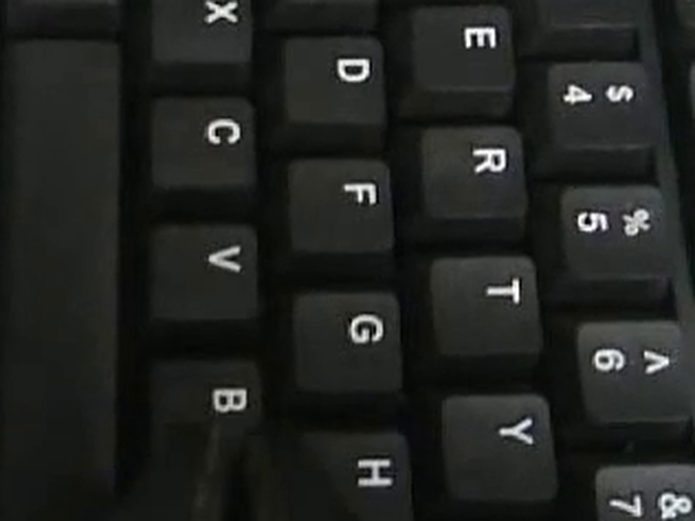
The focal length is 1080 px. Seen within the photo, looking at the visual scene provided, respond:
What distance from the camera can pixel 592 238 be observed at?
0.505 ft

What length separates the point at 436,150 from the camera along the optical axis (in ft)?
0.507

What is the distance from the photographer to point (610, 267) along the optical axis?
15.3 centimetres

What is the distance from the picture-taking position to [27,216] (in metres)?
0.145

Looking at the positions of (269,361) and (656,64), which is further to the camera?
(656,64)

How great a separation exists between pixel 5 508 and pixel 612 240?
89 millimetres

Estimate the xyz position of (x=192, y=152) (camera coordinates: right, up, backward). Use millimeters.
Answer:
(-22, 15, -150)

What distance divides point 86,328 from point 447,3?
7.3 cm

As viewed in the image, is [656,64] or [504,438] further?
[656,64]

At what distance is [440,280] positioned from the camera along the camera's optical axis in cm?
14.9

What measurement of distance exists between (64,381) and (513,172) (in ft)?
0.224

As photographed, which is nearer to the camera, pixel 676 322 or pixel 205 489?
pixel 205 489

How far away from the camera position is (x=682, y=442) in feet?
0.491

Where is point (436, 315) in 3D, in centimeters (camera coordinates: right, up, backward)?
(1.2, -0.7, -14.8)

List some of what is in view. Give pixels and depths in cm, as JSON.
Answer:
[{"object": "keyboard", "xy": [355, 75], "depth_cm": 15.6}]

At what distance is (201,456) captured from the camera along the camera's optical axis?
10.3 centimetres

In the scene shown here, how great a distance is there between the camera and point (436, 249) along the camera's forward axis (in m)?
0.153

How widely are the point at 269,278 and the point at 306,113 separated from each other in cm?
2.4
